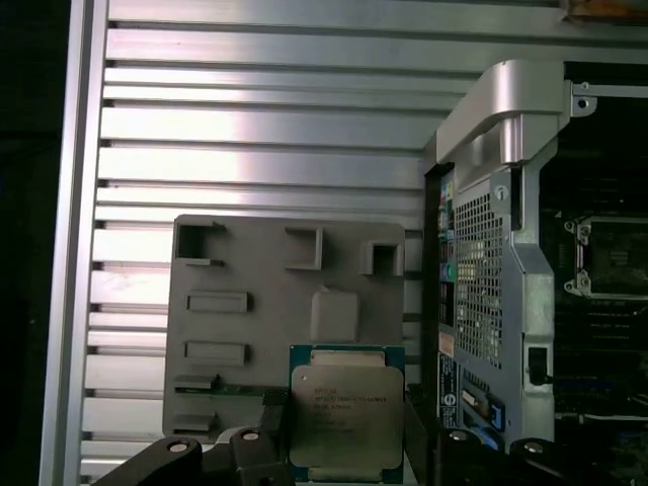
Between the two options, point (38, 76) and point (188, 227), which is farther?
point (38, 76)

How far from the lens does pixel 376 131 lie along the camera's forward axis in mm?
392

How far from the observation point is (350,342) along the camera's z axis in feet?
0.774

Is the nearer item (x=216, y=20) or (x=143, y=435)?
(x=143, y=435)

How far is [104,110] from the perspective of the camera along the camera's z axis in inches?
15.38

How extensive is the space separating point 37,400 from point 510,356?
142.0 centimetres

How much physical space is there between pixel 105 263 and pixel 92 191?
2.79 inches

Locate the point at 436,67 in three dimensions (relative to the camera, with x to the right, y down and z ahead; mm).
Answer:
(114, -178, 396)

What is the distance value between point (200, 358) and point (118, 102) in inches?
10.28

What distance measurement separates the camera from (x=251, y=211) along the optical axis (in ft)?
1.269

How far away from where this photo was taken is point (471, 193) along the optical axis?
0.965ft

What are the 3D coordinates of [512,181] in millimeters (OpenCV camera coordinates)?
(111, -38, 233)

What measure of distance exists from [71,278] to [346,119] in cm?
30.6

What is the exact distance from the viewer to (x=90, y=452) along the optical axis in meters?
0.371

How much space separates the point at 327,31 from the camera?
0.397 metres

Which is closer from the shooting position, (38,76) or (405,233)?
(405,233)

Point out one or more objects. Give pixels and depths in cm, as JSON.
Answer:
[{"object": "cpu", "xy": [346, 410], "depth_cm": 15.0}, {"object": "grey fixture plate", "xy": [254, 274], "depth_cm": 37.5}]

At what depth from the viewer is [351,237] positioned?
379 mm
